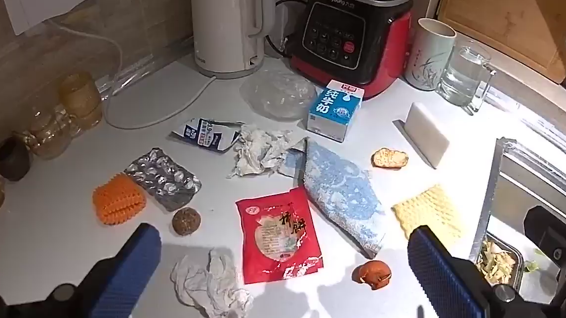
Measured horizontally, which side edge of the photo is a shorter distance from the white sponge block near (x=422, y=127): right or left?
Right
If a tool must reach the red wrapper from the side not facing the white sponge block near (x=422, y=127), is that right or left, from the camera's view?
Left
